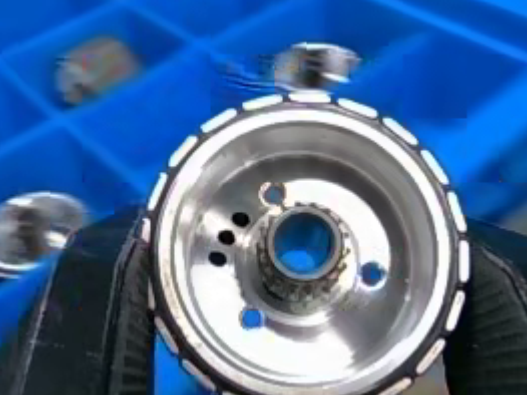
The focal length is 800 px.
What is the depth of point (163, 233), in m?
0.090
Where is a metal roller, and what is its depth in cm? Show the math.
Pixel: (305, 225)
Opposite edges: (156, 272), (466, 237)
Span in the image = √((466 - 156)² + (272 - 237)²) = 312 px
Physical span ≈ 3.4 cm
Depth = focal length × physical span / span in the image = 800 × 3.4 / 312 = 8.7 cm
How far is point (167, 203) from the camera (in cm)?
9.1
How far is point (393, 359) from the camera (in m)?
0.082
